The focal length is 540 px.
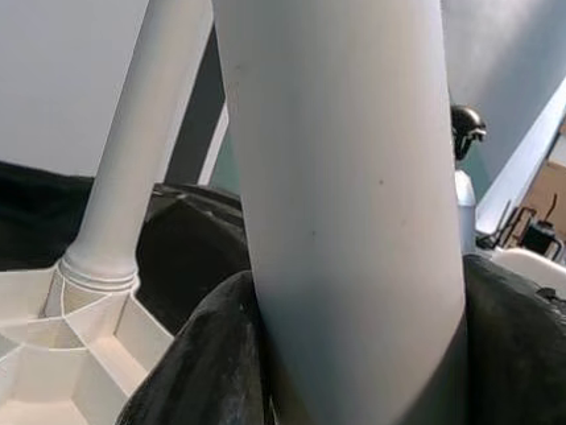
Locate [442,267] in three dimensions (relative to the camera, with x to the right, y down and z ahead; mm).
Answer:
(22, 8, 74)

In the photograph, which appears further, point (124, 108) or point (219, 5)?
point (124, 108)

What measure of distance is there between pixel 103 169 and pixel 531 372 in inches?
12.09

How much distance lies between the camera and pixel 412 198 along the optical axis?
7.3 cm

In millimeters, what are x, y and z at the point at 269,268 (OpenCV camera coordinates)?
(-2, 8, 79)

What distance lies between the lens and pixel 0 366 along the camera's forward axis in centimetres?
27.5

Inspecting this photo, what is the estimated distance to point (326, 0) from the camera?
70 mm

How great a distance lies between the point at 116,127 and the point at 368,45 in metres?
0.284

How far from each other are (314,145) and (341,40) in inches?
0.56

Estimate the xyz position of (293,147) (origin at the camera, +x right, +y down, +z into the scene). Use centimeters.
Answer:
(0.2, -0.9, 7.4)

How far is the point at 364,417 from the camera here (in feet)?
0.242

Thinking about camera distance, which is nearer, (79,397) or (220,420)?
(220,420)

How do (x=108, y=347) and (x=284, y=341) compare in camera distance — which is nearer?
(x=284, y=341)

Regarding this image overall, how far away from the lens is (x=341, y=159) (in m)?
0.072

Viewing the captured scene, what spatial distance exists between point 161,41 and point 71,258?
0.144m

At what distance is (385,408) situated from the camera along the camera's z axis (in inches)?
2.87

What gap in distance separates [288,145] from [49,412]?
0.265 meters

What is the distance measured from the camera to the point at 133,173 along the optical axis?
0.338 m

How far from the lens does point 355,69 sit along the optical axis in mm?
71

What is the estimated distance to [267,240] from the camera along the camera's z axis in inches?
3.08
